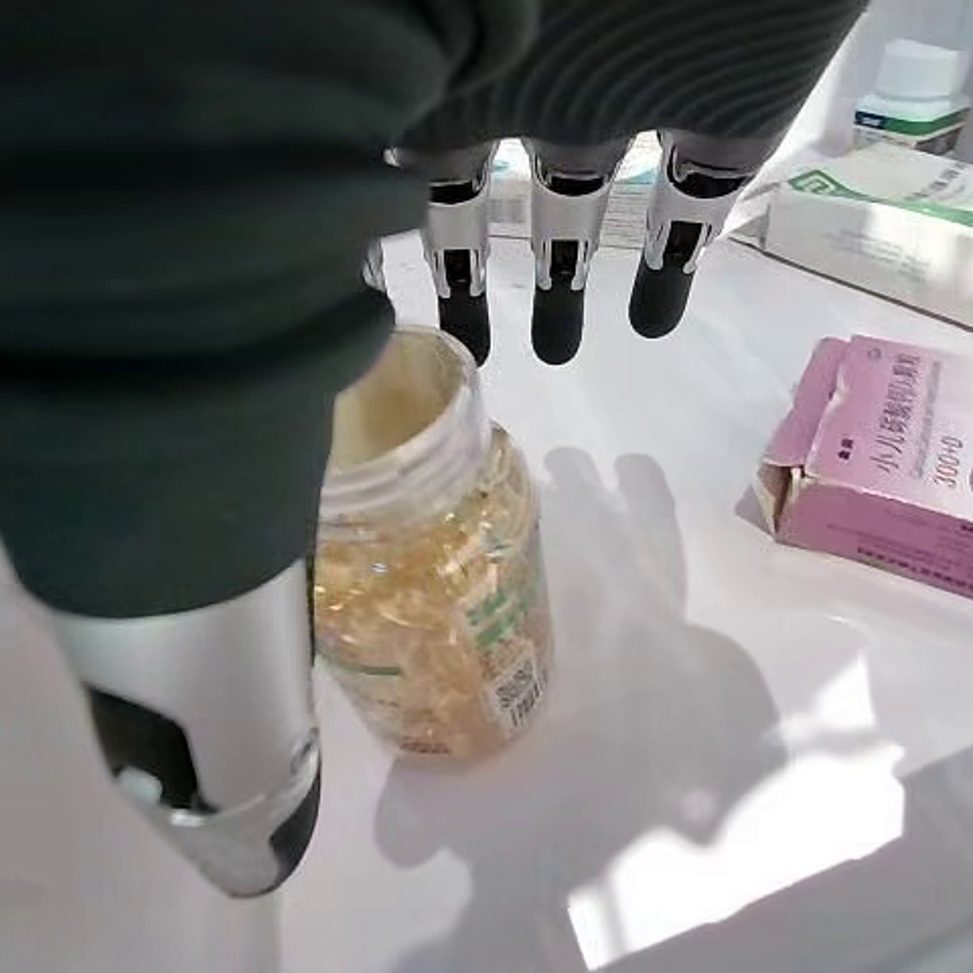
Test: the small white bottle at (919, 110) width greater than 6 cm?
A: Yes
B: No
B
How far is the small white bottle at (919, 110) from me, looking through this camera?
A: 17.5 cm
B: 31.0 cm
C: 9.9 cm
D: 5.6 cm
B
